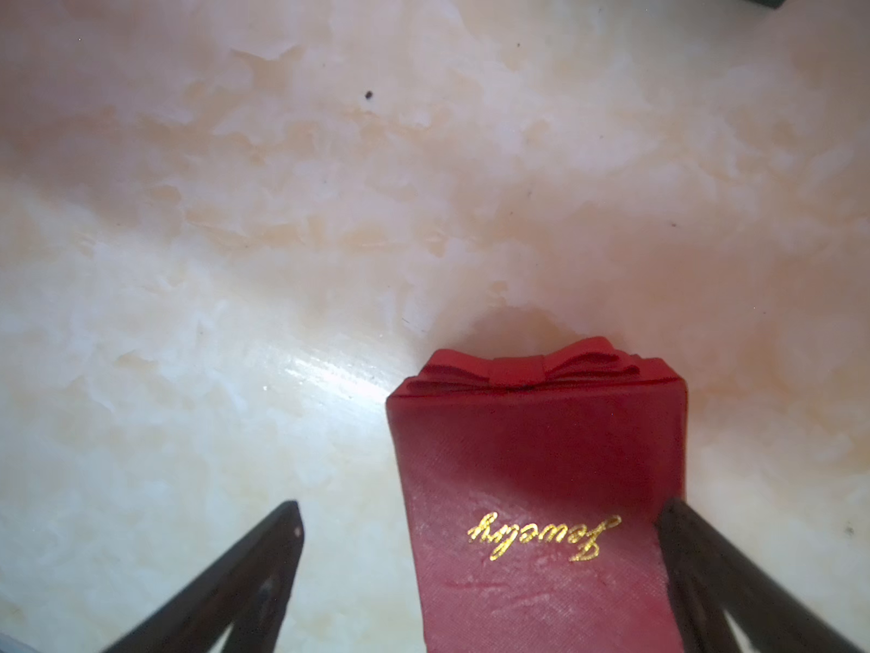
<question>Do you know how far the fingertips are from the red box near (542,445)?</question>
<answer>1.0 inches</answer>
